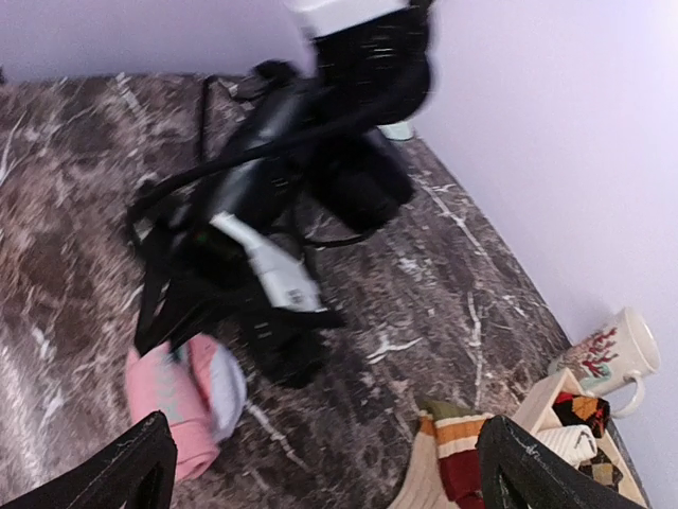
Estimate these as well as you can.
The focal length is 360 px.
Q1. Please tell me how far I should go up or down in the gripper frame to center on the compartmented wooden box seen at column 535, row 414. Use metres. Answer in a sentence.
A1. In gripper coordinates, the vertical correction needed to align with the compartmented wooden box seen at column 535, row 414 is 0.188 m down.

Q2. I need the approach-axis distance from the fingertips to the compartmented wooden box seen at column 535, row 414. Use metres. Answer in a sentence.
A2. In the gripper's forward direction, the gap from the tips to the compartmented wooden box measures 0.143 m.

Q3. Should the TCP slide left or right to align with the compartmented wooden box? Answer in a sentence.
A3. With the gripper as reference, the compartmented wooden box sits to the right.

